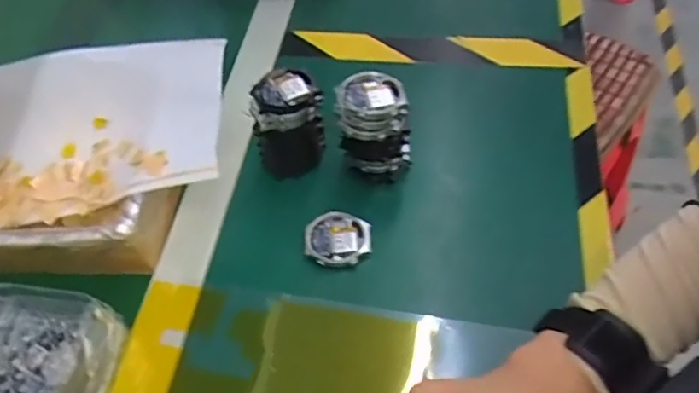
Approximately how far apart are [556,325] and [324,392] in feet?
0.51

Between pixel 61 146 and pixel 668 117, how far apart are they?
1.41m

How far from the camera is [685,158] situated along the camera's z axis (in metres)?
1.48

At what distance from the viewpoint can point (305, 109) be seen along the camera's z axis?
457 millimetres

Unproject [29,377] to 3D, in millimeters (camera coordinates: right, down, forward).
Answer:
(-205, 116, 385)

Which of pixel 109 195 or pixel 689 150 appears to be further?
pixel 689 150

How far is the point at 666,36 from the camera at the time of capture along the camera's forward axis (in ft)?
5.73

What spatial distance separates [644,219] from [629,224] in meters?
0.04

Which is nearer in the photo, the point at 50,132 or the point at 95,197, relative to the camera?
the point at 95,197

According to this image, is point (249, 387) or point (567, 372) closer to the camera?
point (567, 372)

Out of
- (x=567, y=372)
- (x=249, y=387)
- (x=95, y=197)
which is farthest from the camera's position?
(x=95, y=197)

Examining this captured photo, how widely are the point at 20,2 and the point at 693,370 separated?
78.0 cm

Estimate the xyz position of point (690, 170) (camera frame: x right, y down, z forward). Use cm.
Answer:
(80.9, -6.3, 146.7)

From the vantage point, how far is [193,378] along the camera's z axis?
16.70 inches

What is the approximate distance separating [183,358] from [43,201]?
17.3 centimetres

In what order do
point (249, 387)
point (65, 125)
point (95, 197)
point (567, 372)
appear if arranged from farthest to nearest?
point (65, 125), point (95, 197), point (249, 387), point (567, 372)

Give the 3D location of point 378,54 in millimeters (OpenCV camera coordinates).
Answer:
(29, -141, 607)

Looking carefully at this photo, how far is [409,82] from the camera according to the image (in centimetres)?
58.8

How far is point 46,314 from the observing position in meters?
0.41

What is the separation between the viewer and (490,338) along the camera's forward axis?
1.387 ft

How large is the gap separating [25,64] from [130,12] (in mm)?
214

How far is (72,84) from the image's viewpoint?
52.0 centimetres

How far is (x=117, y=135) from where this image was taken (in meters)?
0.50
